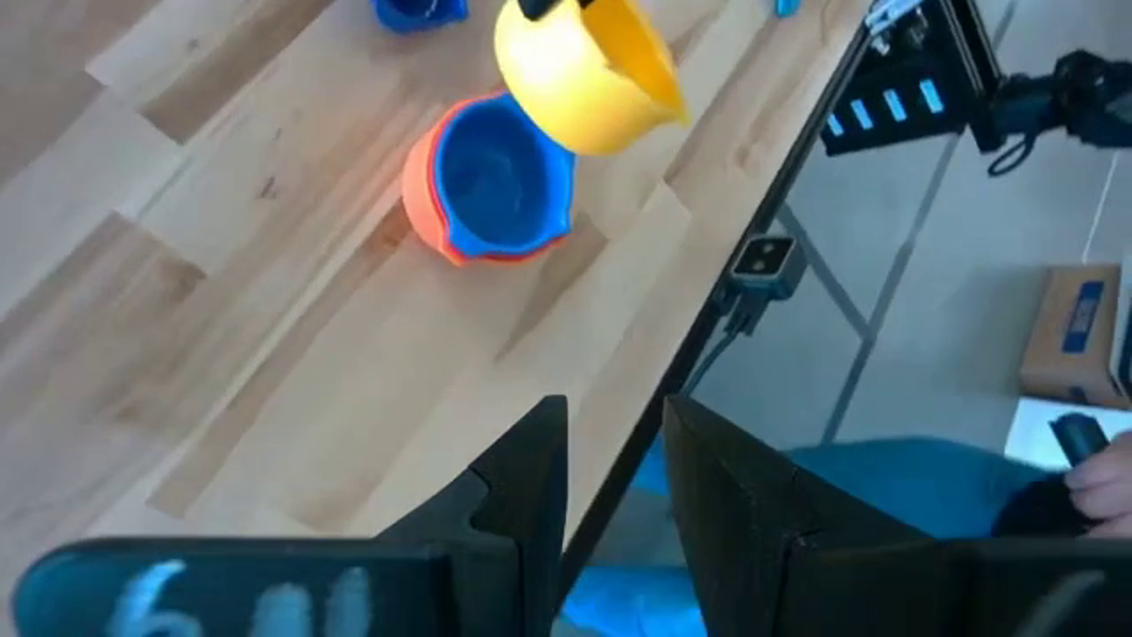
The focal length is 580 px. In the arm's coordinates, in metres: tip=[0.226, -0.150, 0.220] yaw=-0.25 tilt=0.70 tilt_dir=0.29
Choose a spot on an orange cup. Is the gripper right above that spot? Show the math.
Orange cup: pixel (487, 177)
Going straight down, the gripper lands at: (331, 356)
Gap right in the image ≈ 0.078 m
Gap up in the image ≈ 0.098 m
Image right, in the arm's axes = (cos(yaw), sin(yaw)) = (cos(-0.25), sin(-0.25)) = (0.969, -0.247)
Image up, in the arm's axes = (-sin(yaw), cos(yaw)) = (0.247, 0.969)
Move = gap right × image right + gap up × image up = 0.078 × (0.969, -0.247) + 0.098 × (0.247, 0.969) = (0.100, 0.076) m
New position = tip + move = (0.226, -0.150) + (0.100, 0.076) = (0.326, -0.074) m
Length of the move = √(0.100² + 0.076²) = 0.126 m
Lined up (within 0.02 m)? 0.126 ≥ 0.02, so no
